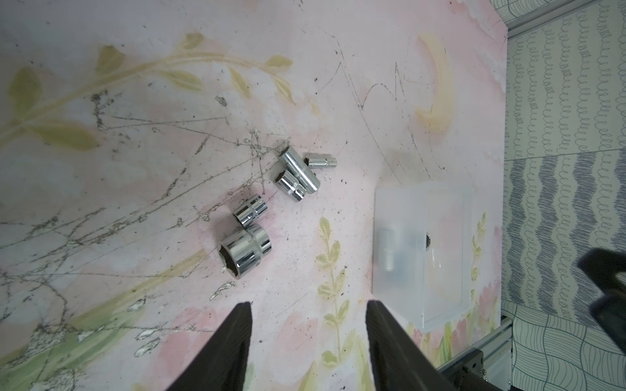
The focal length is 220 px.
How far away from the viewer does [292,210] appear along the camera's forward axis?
0.22 metres

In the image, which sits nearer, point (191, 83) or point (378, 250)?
point (191, 83)

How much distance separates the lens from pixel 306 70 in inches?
9.05

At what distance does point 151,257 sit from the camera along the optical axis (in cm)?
15.7

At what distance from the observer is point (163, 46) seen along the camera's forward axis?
0.16 metres

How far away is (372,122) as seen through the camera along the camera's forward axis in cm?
28.5

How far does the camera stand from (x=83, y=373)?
0.451 feet

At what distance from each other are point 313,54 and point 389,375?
0.25 m

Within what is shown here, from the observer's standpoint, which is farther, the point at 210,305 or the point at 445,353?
the point at 445,353

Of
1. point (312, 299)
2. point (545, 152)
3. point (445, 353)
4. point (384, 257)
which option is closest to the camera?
point (312, 299)

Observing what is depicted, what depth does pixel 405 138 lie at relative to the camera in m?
0.33

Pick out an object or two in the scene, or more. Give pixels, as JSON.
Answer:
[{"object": "clear storage box", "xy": [446, 237]}]

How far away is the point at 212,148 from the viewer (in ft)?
0.59

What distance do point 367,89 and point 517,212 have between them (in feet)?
1.97

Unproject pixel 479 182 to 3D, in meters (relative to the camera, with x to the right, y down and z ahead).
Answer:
(0.366, -0.017, 0.468)

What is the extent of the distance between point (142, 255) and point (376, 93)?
0.969 ft

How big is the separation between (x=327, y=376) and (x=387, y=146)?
272 mm

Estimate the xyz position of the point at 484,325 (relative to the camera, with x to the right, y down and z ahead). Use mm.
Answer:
(389, 278, 482)
